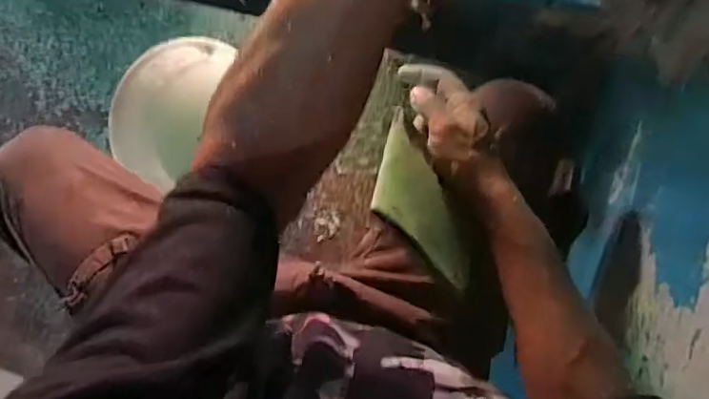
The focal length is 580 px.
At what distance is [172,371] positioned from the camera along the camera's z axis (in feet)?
0.871

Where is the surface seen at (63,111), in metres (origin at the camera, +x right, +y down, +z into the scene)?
(-0.490, -0.148, 0.978)

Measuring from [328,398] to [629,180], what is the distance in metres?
0.516

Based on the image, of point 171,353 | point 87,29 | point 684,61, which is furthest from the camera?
point 87,29

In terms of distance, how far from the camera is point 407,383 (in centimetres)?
38.1

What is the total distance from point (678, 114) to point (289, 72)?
47.0 cm

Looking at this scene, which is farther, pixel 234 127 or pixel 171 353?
pixel 234 127

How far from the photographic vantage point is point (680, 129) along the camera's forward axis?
0.571m

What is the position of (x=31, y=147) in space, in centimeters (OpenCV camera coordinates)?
(-34.9, -5.6, 62.8)

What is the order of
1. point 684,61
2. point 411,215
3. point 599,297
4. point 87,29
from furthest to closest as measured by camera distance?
point 87,29 > point 599,297 > point 684,61 > point 411,215

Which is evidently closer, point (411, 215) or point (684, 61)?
point (411, 215)

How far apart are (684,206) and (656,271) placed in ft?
0.230

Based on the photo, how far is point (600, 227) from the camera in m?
0.756

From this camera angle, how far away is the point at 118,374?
0.254 m

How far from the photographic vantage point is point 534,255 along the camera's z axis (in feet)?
1.607

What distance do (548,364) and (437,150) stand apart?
0.201 metres

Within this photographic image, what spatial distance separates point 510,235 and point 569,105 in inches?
27.96

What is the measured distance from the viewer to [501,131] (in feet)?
1.952

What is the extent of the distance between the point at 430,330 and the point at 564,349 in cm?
15.0

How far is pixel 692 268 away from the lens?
1.553 feet

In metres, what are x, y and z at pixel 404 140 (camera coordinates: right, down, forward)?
(0.043, -0.050, 0.495)

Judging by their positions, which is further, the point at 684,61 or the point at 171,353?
the point at 684,61

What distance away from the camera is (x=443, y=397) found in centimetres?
36.9
